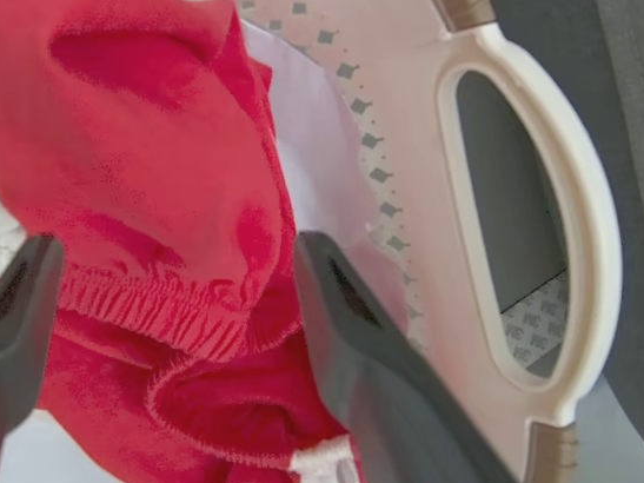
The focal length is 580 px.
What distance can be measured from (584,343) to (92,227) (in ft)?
0.418

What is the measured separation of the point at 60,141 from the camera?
110mm

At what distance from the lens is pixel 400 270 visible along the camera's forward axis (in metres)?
0.209

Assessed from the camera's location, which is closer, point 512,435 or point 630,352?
point 512,435

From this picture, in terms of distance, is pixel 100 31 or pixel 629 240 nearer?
pixel 100 31

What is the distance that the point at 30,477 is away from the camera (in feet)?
0.631

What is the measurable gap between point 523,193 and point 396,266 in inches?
6.70

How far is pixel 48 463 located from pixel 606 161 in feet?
0.842

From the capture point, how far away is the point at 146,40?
5.11 inches

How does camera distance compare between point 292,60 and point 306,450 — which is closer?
point 306,450

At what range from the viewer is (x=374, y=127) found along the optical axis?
0.647ft

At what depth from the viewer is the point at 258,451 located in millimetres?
163

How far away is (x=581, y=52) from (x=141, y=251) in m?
0.211

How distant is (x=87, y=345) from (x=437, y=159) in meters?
0.117

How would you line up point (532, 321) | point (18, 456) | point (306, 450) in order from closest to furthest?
point (306, 450)
point (18, 456)
point (532, 321)

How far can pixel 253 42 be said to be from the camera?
20.6 cm

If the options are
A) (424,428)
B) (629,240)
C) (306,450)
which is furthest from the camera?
(629,240)

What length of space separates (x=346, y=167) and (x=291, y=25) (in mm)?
53

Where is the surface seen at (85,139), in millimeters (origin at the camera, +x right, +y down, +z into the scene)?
(-48, -21, 110)

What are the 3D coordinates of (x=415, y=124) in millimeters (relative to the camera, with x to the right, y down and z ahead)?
(27, -36, 186)

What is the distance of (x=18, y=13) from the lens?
10.0 centimetres

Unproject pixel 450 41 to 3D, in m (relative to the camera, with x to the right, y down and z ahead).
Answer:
(0.034, -0.054, 0.165)

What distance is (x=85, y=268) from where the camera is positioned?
132 millimetres
